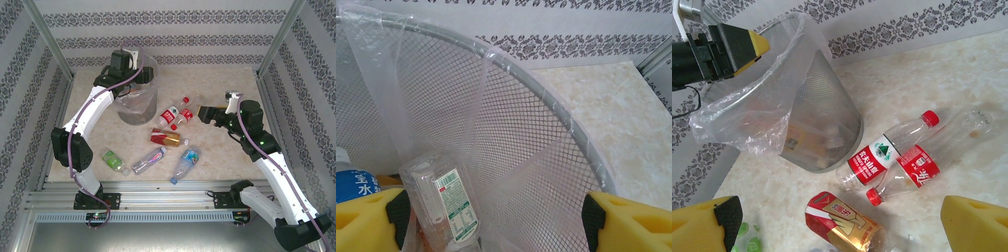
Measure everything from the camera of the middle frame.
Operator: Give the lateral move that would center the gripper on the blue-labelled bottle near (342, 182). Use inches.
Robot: Close to 4.9 inches to the left.
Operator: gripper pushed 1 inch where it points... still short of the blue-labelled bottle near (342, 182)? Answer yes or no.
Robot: yes
